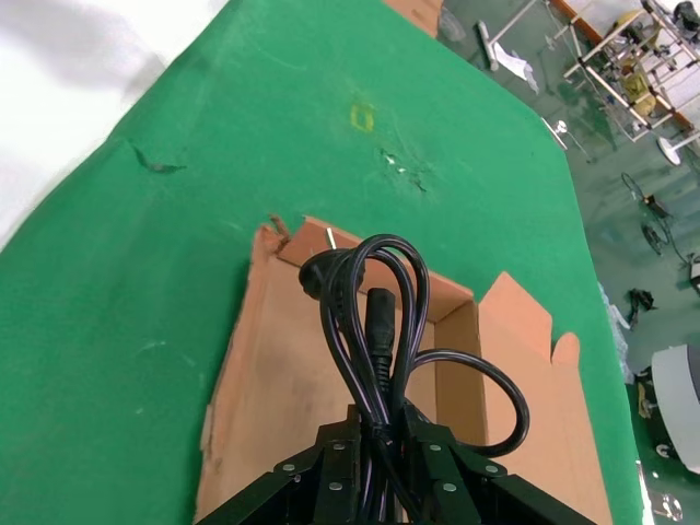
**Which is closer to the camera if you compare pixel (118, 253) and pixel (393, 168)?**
pixel (118, 253)

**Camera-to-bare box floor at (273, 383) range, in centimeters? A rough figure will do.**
31

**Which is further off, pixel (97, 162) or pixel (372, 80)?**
pixel (372, 80)

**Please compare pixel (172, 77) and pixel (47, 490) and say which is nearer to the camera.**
pixel (47, 490)

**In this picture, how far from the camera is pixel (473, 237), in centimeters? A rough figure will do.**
53

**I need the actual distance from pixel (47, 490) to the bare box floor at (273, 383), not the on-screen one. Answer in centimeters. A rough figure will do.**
14

